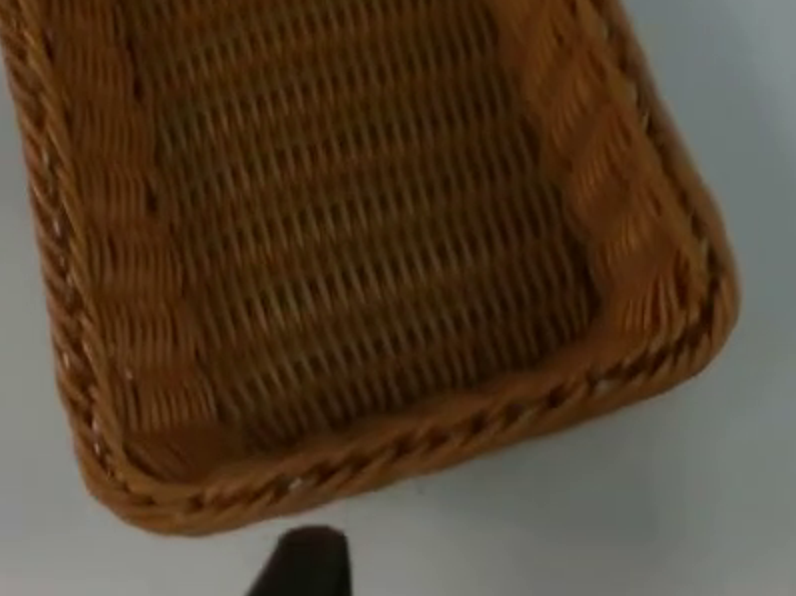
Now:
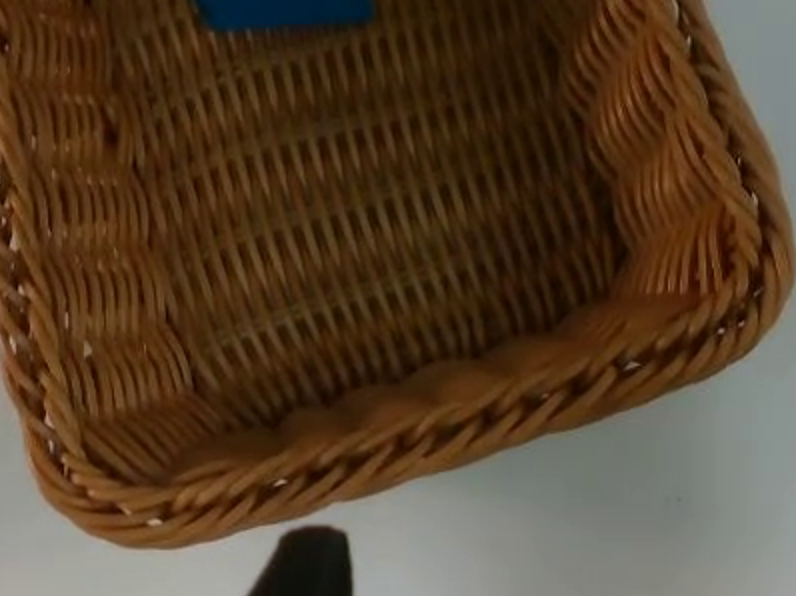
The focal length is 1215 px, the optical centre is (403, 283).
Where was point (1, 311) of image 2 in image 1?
[57, 334]
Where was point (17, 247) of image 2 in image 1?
[73, 281]
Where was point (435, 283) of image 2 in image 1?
[432, 329]
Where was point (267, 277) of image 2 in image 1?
[284, 320]
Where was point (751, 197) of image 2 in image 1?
[701, 242]
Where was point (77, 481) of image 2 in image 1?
[119, 477]
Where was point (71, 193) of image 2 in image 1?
[118, 245]
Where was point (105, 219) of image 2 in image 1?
[146, 269]
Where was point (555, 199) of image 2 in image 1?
[536, 258]
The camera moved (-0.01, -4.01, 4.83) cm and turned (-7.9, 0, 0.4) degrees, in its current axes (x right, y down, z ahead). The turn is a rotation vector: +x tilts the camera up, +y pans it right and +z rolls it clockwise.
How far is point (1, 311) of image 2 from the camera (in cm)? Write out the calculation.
Same point in image 1: (57, 334)
Lens distortion: small
Without the rotation = (57, 334) rotated by (7.9, 0, -0.4) degrees = (56, 169)
Shift in y = 169 - 311 = -142 px
Pixels from centre = 169 - 283 = -114 px
Depth = (focal length * move down - pixels from centre * move ahead) / shift = (1215 * (-4.01) - (-114) * 4.83) / (-142) = (-4872.15 - (-550.62)) / (-142) = -4321.53 / (-142) = 30.4 cm
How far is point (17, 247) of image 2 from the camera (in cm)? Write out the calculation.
Same point in image 1: (73, 281)
Lens distortion: small
Without the rotation = (73, 281) rotated by (7.9, 0, -0.4) degrees = (69, 115)
Shift in y = 115 - 247 = -132 px
Pixels from centre = 115 - 283 = -168 px
Depth = (focal length * move down - pixels from centre * move ahead) / shift = (1215 * (-4.01) - (-168) * 4.83) / (-132) = (-4872.15 - (-811.44)) / (-132) = -4060.71 / (-132) = 30.8 cm
